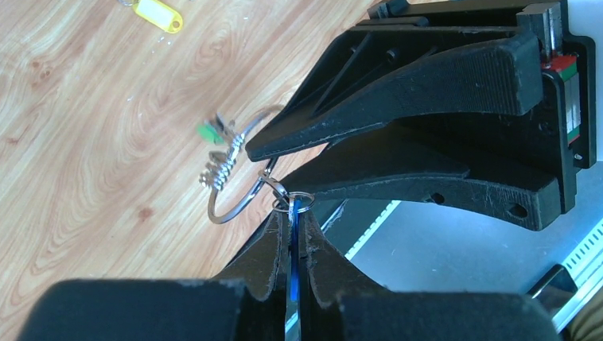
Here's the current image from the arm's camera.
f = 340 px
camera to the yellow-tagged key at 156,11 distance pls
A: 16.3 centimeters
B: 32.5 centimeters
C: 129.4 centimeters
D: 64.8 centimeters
B: 32.5 centimeters

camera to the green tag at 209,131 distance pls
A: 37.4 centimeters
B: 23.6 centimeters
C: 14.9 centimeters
A: 37.4 centimeters

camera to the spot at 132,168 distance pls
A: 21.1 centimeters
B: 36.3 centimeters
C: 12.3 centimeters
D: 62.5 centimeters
B: 36.3 centimeters

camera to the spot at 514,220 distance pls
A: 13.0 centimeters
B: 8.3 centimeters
A: 13.0 centimeters

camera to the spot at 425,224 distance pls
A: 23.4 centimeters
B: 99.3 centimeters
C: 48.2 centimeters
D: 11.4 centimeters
C: 48.2 centimeters

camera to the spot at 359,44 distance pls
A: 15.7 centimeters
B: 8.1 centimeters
A: 15.7 centimeters

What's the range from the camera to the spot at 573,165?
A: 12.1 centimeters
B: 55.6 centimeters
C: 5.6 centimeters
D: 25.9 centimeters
A: 12.1 centimeters

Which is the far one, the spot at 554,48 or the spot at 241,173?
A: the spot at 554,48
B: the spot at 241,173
B: the spot at 241,173

